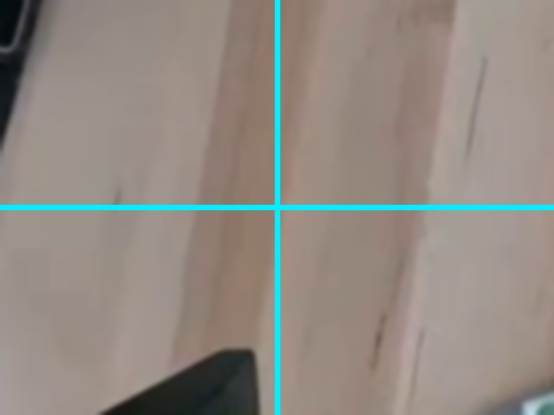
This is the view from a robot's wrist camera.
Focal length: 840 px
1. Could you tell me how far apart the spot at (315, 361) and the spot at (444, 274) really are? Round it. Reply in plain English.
The spot at (315, 361) and the spot at (444, 274) sit about 2 inches from each other.
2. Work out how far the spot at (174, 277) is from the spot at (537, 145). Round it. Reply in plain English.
Between the spot at (174, 277) and the spot at (537, 145), the distance is 5 inches.
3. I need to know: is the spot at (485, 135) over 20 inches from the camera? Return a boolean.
False
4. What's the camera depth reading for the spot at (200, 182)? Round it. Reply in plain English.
The z-distance from the camera to the spot at (200, 182) is 11 inches.
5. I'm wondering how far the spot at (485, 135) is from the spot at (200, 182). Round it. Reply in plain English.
The distance from the spot at (200, 182) to the spot at (485, 135) is 4 inches.
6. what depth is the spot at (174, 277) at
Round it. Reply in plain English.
From where the picture was taken, the spot at (174, 277) is about 11 inches away.
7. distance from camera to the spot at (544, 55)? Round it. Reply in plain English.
The depth of the spot at (544, 55) is 10 inches.
